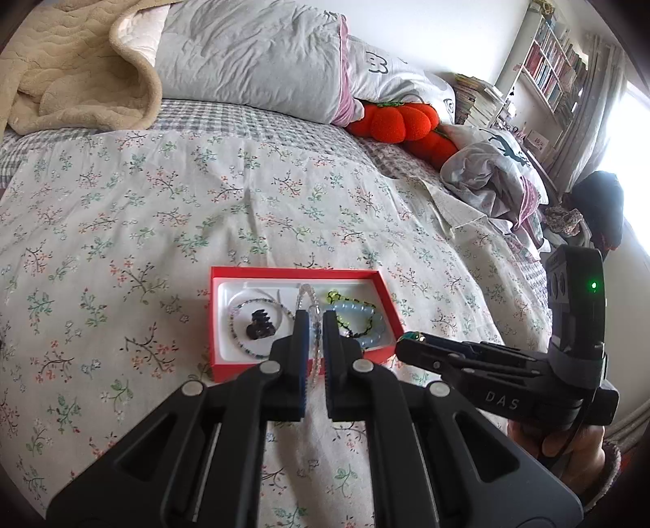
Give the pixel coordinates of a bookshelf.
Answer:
(553, 69)

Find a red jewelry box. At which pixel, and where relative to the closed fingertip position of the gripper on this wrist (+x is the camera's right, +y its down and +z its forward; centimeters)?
[299,274], offset (-1.4, -1.7, 11.3)

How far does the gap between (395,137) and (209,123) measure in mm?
589

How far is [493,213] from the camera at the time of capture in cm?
61.4

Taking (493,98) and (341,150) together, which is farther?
(493,98)

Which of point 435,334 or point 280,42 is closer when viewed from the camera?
point 435,334

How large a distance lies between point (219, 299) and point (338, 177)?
0.360 metres

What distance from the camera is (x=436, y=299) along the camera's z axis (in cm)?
36.5

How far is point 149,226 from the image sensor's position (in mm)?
275

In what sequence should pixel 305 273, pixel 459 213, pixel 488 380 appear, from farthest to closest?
pixel 459 213, pixel 305 273, pixel 488 380

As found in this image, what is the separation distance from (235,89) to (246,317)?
612mm

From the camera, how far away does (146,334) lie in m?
0.188

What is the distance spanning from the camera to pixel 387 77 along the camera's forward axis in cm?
70.4

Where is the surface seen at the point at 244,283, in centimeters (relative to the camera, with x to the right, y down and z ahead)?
(-6.4, 2.5, 22.5)

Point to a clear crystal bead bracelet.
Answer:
[313,309]

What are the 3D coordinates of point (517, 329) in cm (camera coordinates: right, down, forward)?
(40.6, 14.6, 36.2)

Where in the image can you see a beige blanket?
(73, 73)

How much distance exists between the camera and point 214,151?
0.384 m

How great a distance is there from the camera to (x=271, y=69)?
51.8 centimetres

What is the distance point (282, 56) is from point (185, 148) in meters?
0.406

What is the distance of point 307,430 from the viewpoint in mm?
183
